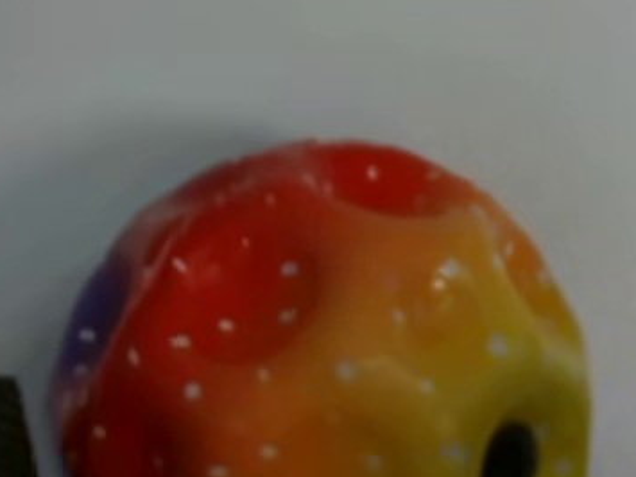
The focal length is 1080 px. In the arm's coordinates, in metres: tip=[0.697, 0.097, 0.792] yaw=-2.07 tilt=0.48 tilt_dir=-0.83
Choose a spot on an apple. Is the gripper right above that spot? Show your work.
Apple: pixel (326, 363)
Where the gripper would land: (446, 411)
Gap right in the picture ≈ -0.016 m
Gap up in the picture ≈ 0.010 m
Picture right, in the arm's axes = (cos(yaw), sin(yaw)) = (cos(-2.07), sin(-2.07)) = (-0.479, -0.878)
Picture up, in the arm's axes = (-sin(yaw), cos(yaw)) = (0.878, -0.479)
Move = gap right × picture right + gap up × picture up = -0.016 × (-0.479, -0.878) + 0.010 × (0.878, -0.479) = (0.016, 0.009) m
Target = tip + move = (0.697, 0.097) + (0.016, 0.009) = (0.713, 0.106) m
Distance to move = √(0.016² + 0.009²) = 0.018 m
Lined up (within 0.02 m)? 0.018 < 0.02, so yes
